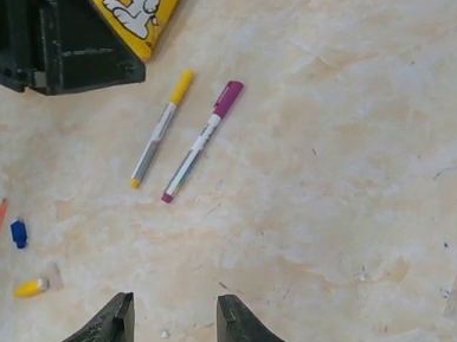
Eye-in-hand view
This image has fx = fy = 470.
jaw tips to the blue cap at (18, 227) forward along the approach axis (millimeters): 271
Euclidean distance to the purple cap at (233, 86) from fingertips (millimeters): 357
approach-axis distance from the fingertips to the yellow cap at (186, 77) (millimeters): 370
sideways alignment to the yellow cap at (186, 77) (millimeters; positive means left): -3
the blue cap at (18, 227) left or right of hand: left
